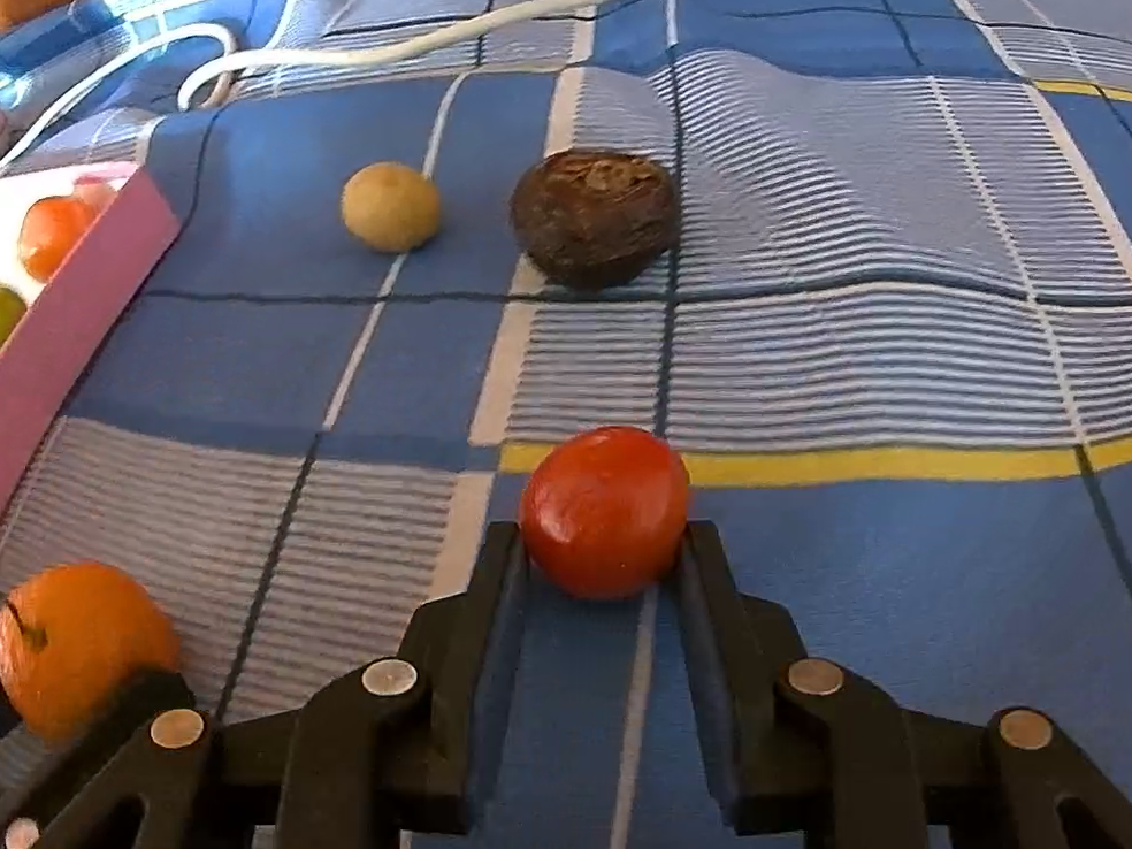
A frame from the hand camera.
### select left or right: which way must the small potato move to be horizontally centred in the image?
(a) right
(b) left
(a) right

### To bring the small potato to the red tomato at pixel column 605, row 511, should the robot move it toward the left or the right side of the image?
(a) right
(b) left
(a) right

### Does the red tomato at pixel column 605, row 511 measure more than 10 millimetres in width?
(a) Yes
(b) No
(a) Yes

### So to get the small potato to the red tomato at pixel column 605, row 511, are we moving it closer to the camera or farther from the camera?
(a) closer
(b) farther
(a) closer

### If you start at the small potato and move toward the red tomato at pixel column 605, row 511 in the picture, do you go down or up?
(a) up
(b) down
(b) down

